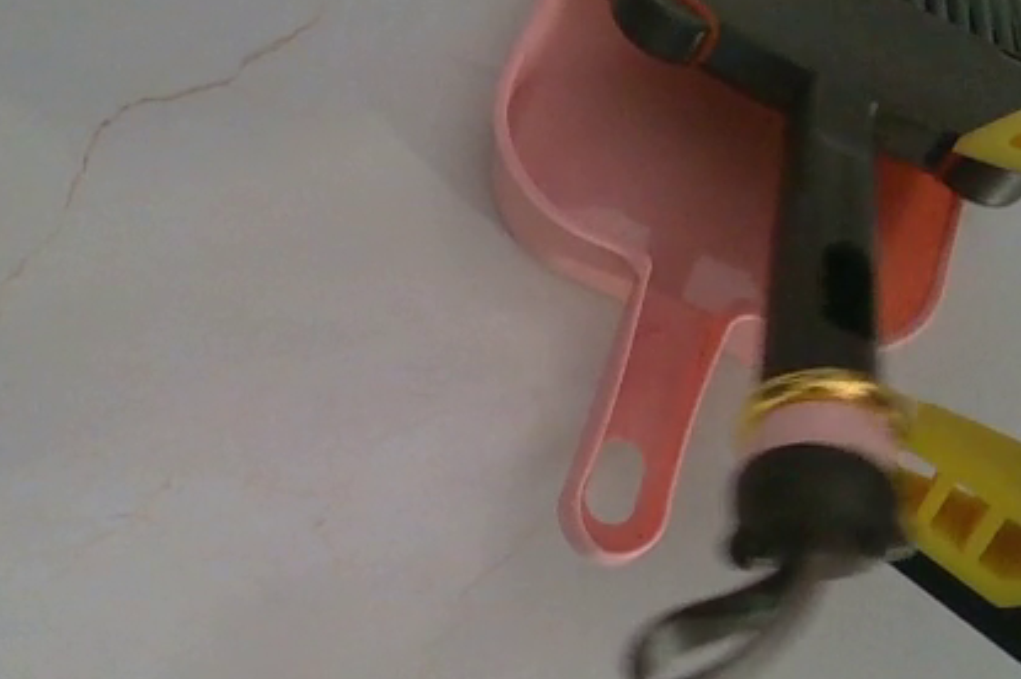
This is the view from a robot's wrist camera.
Scanning this photo from bottom to top, which of the pink dustpan or the handle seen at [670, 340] do you reach last? the pink dustpan
Suppose the image is mirrored across its horizontal midline. Is the handle then left or right of centre? right
